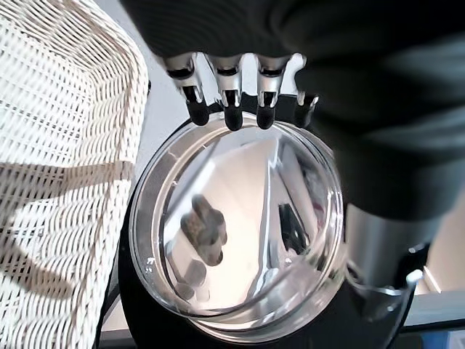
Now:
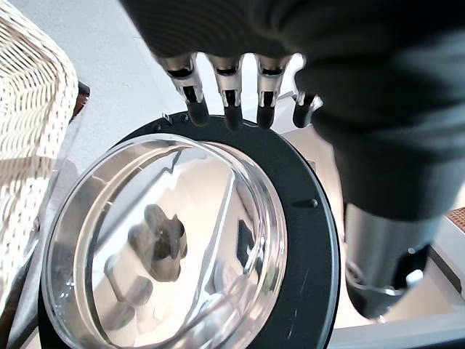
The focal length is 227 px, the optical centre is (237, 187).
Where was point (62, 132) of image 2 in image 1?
[141, 115]
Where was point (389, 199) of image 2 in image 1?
on the gripper
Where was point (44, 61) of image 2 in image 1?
[119, 52]
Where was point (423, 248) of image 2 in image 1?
on the gripper
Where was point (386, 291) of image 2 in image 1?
on the gripper
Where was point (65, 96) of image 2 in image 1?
[139, 83]
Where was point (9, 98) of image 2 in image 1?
[90, 90]
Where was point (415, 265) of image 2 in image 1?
on the gripper
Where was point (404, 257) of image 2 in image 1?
on the gripper
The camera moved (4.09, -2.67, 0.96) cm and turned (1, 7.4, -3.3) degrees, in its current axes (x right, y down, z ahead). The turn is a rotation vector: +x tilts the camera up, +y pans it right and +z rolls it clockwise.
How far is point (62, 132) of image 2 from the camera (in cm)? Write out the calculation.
In image 1: (141, 115)
Lens distortion: small
With the camera's turn undone = (141, 115) rotated by (-1, -7.4, 3.3) degrees = (110, 108)
Parallax in x = 110 − 62 = 48 px
Pixels from centre = 110 − 237 = -127 px
Depth = (focal length × move right − pixels from centre × move ahead) / parallax = (227 × 4.09 − (-127) × 0.96) / 48 = (928.43 − (-121.92)) / 48 = 1050.35 / 48 = 21.9 cm
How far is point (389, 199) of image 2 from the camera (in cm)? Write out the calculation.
In image 1: it moves with the camera, so can't triangulate
Depth by eye ≈ 6.3 cm
